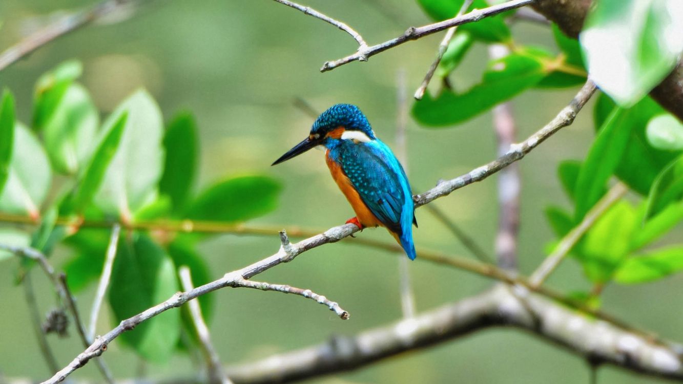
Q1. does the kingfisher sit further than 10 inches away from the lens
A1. yes

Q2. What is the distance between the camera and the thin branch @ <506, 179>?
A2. 34.5 inches

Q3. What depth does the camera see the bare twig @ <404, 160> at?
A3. 30.8 inches

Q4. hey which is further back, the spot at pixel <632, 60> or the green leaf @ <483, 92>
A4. the green leaf @ <483, 92>

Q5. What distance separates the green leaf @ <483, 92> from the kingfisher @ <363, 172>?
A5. 4.3 inches

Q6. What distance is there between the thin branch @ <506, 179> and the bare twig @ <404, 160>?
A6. 5.3 inches

